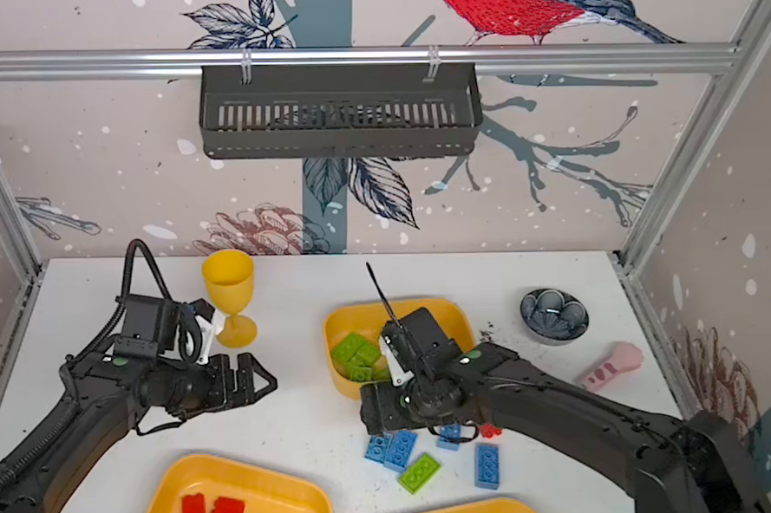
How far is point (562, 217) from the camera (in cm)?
123.9
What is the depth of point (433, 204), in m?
1.22
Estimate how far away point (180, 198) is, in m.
1.20
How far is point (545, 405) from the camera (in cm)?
58.3
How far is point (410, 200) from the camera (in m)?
1.21
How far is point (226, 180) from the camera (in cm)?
116.9
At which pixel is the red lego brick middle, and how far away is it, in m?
(227, 510), 0.902 m
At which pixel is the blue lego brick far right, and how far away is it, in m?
(486, 455), 0.946 m
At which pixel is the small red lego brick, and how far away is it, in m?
(192, 507), 0.910 m
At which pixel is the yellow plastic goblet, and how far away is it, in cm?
(231, 271), 103.5 cm
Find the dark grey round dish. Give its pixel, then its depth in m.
(550, 313), 1.131 m
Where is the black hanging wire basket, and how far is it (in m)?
(245, 114), 0.972 m
